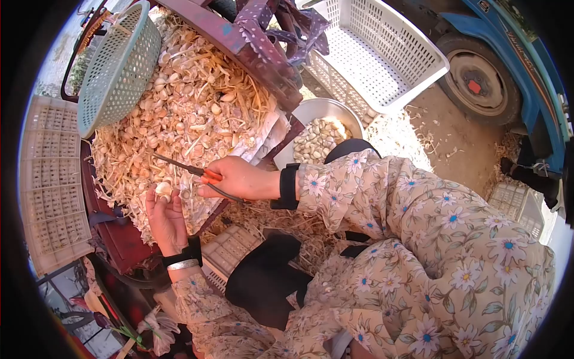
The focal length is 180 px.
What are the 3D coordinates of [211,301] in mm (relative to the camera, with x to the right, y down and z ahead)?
(-153, 208, 247)

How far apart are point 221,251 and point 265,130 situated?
46.8 centimetres

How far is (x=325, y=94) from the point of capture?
726mm

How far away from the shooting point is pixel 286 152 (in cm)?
67.0

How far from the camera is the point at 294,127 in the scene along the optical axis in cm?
36.3

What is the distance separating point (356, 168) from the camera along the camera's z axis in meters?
0.226

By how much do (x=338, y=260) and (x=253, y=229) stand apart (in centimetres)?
50.5

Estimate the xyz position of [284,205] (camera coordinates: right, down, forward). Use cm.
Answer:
(-1.9, 3.3, 27.1)

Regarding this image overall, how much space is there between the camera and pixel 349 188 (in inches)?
8.74

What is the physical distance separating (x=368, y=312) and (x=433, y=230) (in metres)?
0.094

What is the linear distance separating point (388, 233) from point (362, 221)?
49mm

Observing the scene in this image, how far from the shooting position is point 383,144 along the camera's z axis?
65.8 centimetres

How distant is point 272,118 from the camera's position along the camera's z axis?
0.309 meters

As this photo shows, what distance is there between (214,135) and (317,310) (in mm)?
379

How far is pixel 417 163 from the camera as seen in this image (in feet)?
2.191

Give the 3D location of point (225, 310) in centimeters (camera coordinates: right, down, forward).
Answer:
(-12.8, 22.5, 24.8)

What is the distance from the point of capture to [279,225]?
74.6cm

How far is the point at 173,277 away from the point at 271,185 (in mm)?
250
